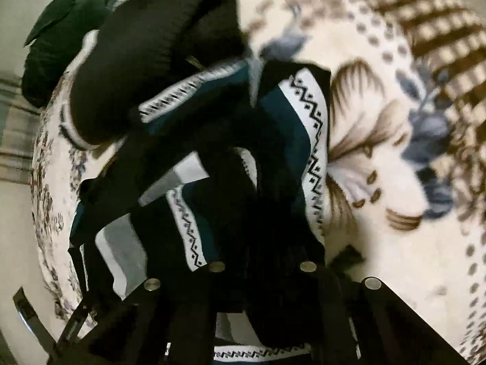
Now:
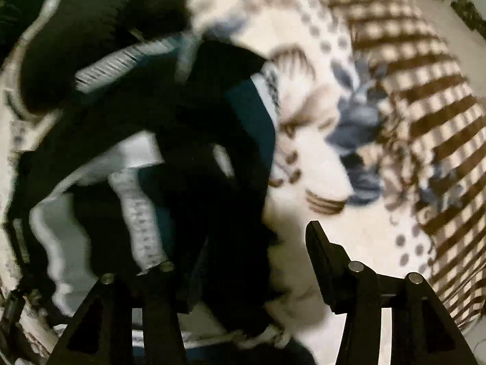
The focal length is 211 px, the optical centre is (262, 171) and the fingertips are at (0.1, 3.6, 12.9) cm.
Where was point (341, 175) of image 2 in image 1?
[417, 191]
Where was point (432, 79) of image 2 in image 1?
out of view
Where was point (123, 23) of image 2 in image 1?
[177, 53]
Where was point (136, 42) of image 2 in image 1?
[197, 71]
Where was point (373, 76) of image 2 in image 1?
[437, 82]
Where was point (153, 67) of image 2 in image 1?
[217, 93]
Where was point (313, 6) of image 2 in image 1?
[365, 13]
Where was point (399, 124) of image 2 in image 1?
[466, 131]
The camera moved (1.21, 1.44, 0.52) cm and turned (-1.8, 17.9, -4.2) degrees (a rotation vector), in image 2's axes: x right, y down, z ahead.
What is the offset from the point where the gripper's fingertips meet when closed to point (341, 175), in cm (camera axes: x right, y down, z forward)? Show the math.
Same point in image 1: (417, 191)
Lens distortion: too large to triangulate
Depth ≈ 15.7 cm
Right of the camera ≈ 6.1 cm
Down from the camera ≈ 0.3 cm
From the fingertips = (right, down, depth) − fingertips = (6.1, 0.3, 15.7) − (0.1, 3.6, 12.9) = (6.0, -3.3, 2.8) cm
Would closing now pinch that exact spot? no
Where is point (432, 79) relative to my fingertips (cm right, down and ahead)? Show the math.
Same point in image 1: out of view, so can't triangulate
Depth ≈ 15.6 cm
Right of the camera ≈ 18.3 cm
Down from the camera ≈ -10.0 cm
From the fingertips = (right, down, depth) − fingertips = (18.3, -10.0, 15.6) − (0.1, 3.6, 12.9) = (18.2, -13.6, 2.7) cm
Would closing now pinch that exact spot? no
